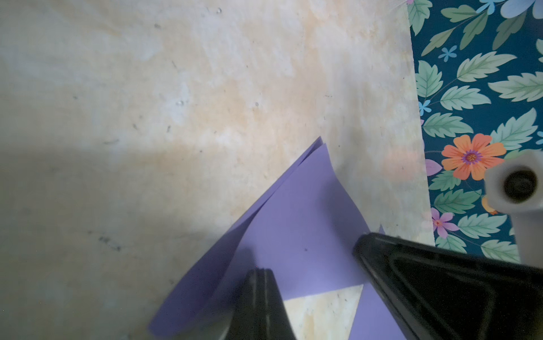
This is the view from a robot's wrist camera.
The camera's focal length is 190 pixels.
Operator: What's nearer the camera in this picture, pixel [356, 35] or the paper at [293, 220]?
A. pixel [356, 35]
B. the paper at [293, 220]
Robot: B
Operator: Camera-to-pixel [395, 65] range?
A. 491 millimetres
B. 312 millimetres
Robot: B
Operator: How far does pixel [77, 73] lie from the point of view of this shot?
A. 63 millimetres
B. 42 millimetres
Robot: A
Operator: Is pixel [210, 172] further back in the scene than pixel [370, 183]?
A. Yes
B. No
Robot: B
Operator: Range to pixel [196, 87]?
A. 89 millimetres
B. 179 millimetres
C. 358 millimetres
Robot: A
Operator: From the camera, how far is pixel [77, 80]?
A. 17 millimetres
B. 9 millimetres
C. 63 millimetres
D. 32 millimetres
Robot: C
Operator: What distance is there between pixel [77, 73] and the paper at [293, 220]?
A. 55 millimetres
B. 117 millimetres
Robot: B
